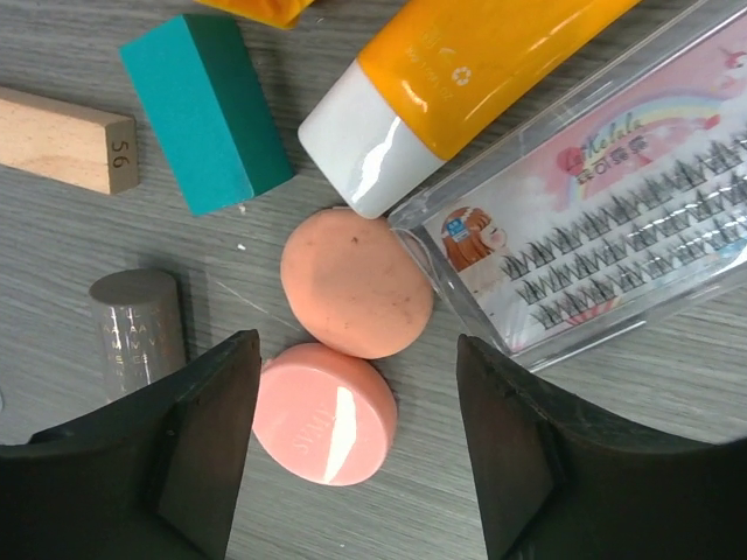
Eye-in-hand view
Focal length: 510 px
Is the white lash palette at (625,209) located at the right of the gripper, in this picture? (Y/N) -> Y.
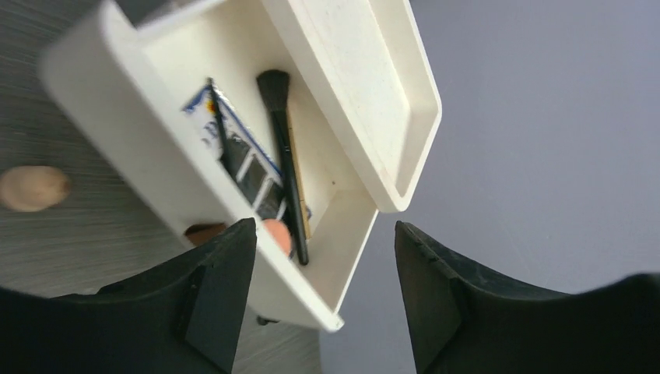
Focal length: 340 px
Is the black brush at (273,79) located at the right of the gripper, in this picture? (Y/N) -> N.
